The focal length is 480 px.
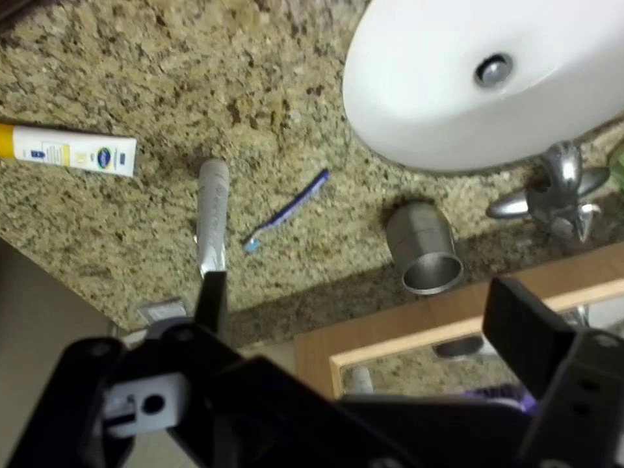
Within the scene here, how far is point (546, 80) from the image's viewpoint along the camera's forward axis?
0.60m

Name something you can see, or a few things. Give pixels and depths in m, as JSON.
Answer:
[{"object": "yellow-capped tube", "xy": [71, 149], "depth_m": 0.550}, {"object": "blue toothbrush", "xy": [290, 209], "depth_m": 0.675}]

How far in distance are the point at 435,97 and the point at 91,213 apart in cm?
48.7

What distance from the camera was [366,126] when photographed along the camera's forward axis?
611 mm

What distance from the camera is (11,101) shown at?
20.39 inches

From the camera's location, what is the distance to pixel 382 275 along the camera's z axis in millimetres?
794

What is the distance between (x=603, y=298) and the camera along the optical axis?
697 mm

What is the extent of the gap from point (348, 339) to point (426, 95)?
37.8 centimetres

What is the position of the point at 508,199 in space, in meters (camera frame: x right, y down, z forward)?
(0.285, -0.051, 0.723)

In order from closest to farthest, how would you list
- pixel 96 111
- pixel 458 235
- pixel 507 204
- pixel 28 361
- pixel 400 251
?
pixel 96 111 → pixel 400 251 → pixel 507 204 → pixel 458 235 → pixel 28 361

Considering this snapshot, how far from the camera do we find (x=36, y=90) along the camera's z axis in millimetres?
512

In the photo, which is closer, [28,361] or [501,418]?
[501,418]

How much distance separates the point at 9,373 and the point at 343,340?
0.83 m

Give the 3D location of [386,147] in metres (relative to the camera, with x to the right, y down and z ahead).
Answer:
(0.097, -0.114, 0.642)

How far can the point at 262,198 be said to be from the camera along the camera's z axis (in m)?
0.67

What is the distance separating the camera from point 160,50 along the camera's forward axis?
498 mm

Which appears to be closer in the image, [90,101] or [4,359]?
[90,101]

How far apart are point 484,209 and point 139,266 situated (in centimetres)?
54.1
